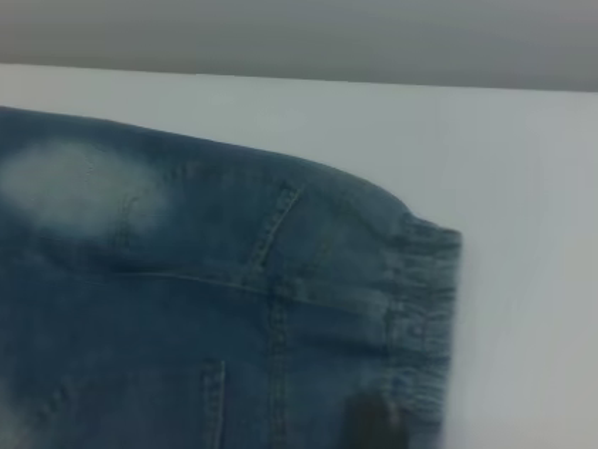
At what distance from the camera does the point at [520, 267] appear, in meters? That's 0.634 meters.
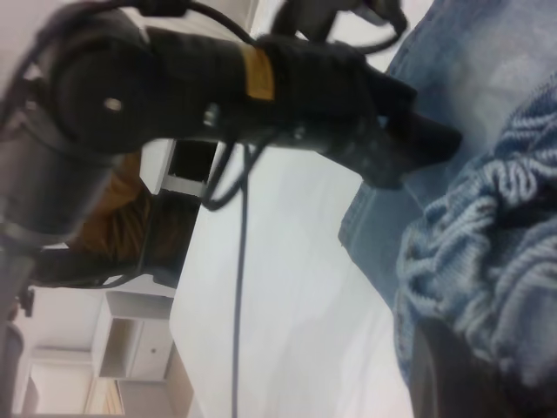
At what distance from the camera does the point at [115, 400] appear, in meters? That's 3.035 meters.
